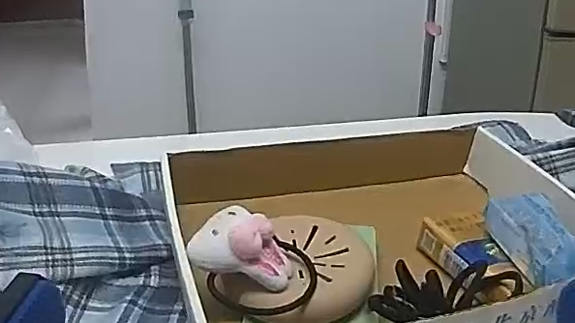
(1) If a robot sorting these two by position mixed up its rule and ordered them left-to-right instead of right-to-left, which comes first, the blue tissue pack or the pink-and-white plush?
(A) the pink-and-white plush
(B) the blue tissue pack
Solution: (A) the pink-and-white plush
(2) After a 90-degree counterclockwise rotation of the image, is the pink-and-white plush positioned above or below the blue tissue pack?
(A) below
(B) above
Solution: (A) below
(3) A hand reaching in from which edge of the photo is less likely to knock the cardboard box at <389, 184>, right or left?
(A) right
(B) left
Solution: (B) left
